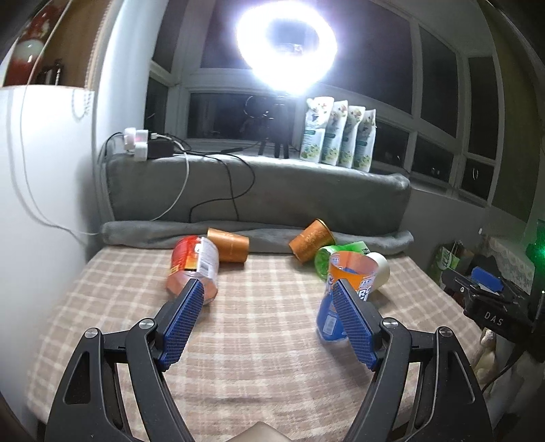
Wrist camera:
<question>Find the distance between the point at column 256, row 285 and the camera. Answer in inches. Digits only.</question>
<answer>14.6</answer>
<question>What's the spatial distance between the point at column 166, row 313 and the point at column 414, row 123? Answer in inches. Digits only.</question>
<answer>67.9</answer>
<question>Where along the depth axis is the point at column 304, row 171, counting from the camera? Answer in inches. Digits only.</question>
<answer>18.1</answer>
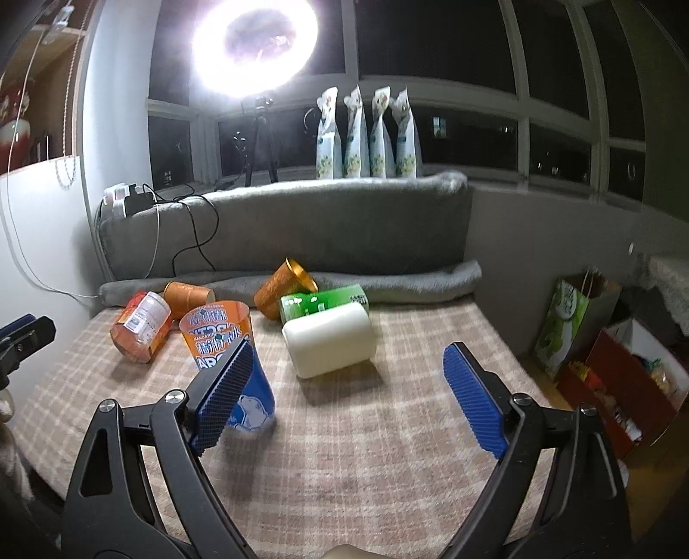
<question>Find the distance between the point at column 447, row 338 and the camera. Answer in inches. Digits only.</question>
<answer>13.6</answer>
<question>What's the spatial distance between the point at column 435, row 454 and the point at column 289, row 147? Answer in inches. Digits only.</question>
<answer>49.1</answer>
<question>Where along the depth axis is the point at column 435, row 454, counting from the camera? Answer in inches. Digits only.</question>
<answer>7.5</answer>
